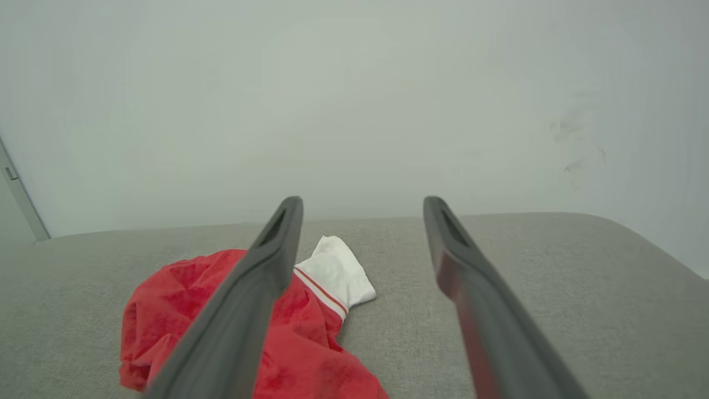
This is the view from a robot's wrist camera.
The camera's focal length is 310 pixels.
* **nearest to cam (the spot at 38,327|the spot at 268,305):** the spot at 268,305
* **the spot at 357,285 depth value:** 334 mm
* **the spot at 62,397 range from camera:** 256 mm
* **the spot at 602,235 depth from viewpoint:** 417 mm
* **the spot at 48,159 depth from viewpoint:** 779 mm
